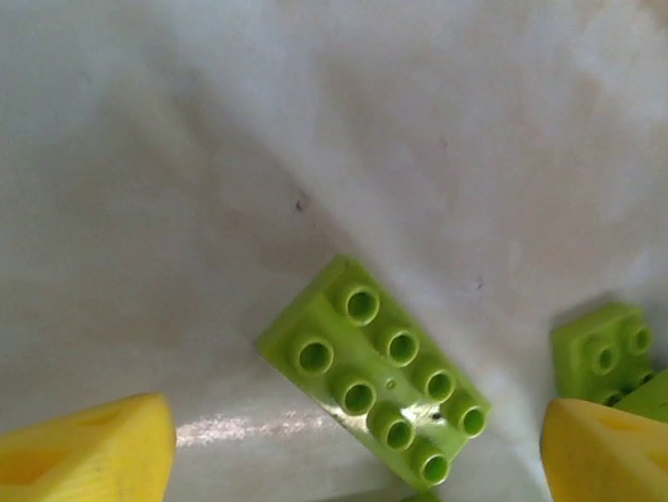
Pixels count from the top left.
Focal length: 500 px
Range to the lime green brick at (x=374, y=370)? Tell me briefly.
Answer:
Maybe 123 mm.
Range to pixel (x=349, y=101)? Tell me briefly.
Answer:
Maybe 124 mm.
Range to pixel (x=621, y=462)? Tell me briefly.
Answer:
Maybe 67 mm.
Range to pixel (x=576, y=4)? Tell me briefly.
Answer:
Maybe 145 mm.
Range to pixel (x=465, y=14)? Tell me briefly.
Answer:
Maybe 132 mm.
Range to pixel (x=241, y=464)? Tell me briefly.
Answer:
Maybe 126 mm.
